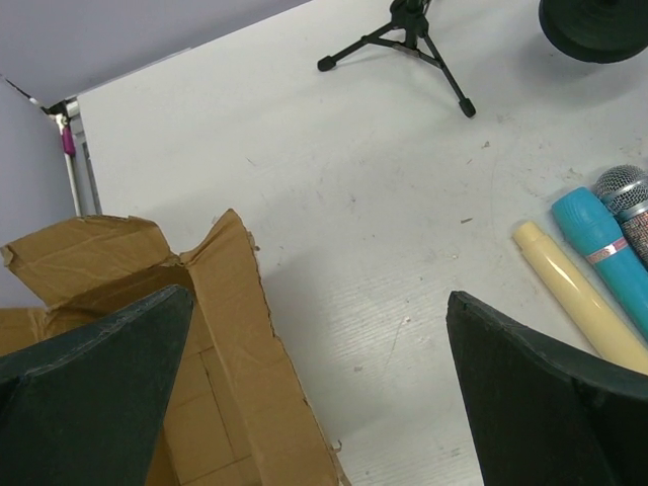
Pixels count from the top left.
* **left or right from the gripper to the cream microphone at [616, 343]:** Right
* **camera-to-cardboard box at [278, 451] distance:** 11.5 inches
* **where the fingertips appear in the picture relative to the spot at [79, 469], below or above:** Above
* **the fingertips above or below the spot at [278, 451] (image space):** Above
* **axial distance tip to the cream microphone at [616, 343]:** 4.0 inches
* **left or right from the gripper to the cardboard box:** Left
